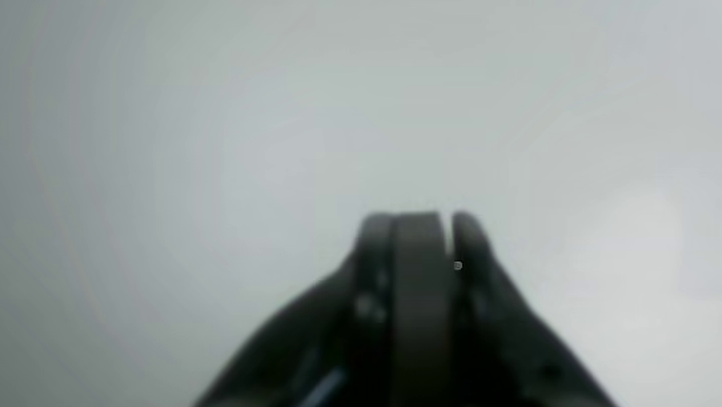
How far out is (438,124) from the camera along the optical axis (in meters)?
0.199

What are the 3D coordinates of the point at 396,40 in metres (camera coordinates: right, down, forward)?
(0.010, -0.044, 0.208)

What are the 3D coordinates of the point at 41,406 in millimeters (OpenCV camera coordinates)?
(-77, 49, 176)

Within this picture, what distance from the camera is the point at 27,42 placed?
20.9 cm

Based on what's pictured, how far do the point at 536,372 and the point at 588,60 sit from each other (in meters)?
0.144

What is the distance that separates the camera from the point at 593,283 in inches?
7.21

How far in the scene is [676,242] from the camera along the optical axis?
187 mm

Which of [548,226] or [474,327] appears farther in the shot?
[548,226]

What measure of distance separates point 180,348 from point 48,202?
0.052 m

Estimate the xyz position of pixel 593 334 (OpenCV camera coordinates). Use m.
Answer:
(0.059, 0.033, 0.178)

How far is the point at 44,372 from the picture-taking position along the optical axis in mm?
178

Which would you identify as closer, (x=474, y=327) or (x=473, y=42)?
(x=474, y=327)

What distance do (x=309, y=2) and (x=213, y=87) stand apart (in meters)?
0.036

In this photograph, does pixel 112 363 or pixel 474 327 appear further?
pixel 112 363

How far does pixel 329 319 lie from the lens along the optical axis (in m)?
0.092

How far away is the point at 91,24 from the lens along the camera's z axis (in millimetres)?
211

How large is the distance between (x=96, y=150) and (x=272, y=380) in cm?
13.4

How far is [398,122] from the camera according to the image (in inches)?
7.86

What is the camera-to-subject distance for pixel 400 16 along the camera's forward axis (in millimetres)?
210

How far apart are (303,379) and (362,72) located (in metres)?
0.134

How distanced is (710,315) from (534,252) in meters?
0.049
